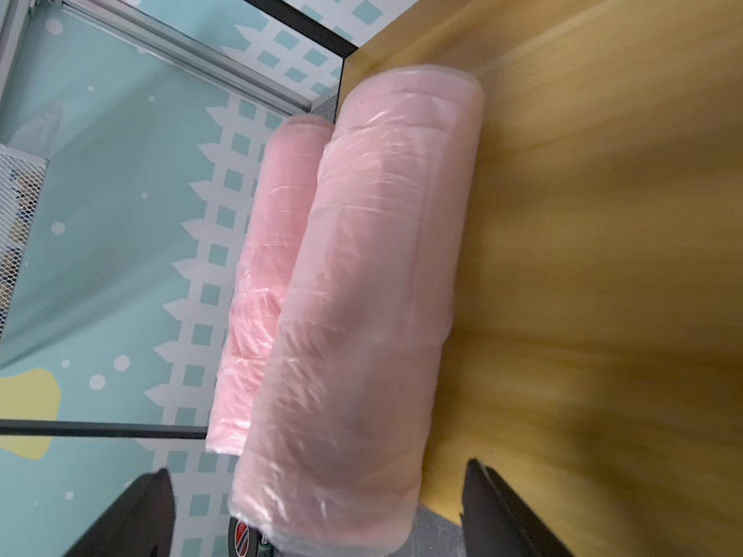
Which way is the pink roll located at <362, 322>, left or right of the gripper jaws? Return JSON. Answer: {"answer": "right"}
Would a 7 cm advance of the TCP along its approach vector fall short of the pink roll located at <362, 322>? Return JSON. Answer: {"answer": false}
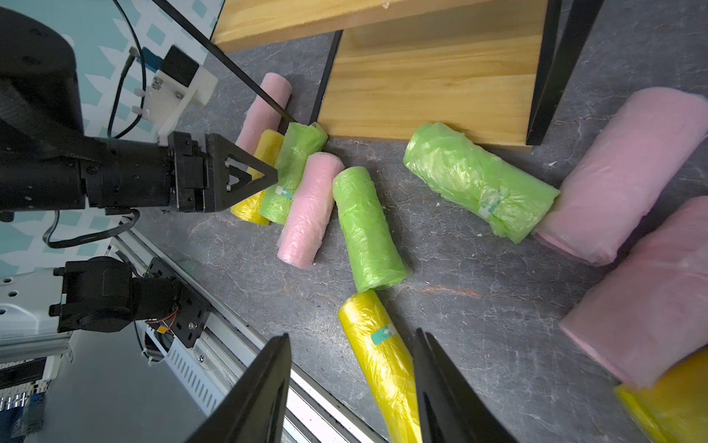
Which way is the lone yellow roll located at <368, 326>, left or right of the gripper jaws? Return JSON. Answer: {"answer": "right"}
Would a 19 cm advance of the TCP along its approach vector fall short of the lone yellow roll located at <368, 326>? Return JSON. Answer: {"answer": false}
